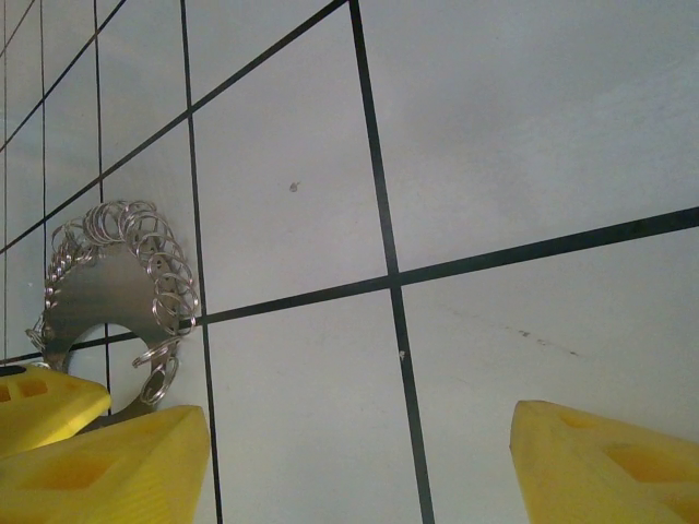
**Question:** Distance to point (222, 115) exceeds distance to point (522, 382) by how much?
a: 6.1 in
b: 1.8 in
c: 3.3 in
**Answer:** c: 3.3 in

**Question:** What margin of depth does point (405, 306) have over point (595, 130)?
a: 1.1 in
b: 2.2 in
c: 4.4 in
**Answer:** a: 1.1 in

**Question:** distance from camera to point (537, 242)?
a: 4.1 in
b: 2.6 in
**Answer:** a: 4.1 in

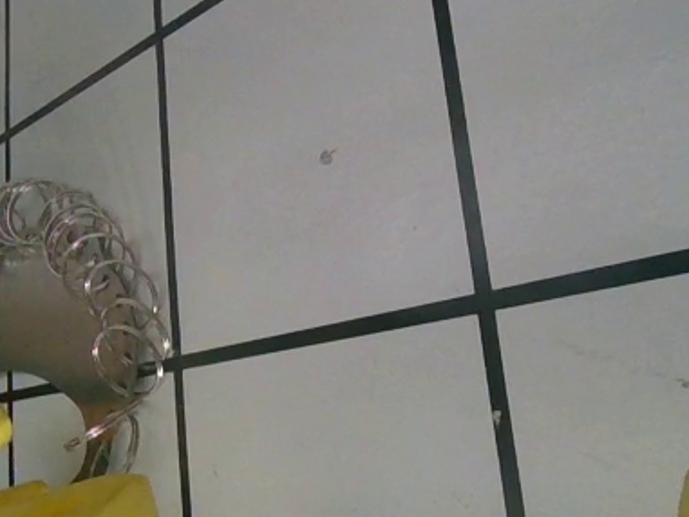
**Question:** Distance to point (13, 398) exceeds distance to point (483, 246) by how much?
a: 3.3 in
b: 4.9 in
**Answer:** b: 4.9 in

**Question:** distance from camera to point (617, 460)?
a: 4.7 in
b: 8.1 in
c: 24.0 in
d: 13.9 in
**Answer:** a: 4.7 in

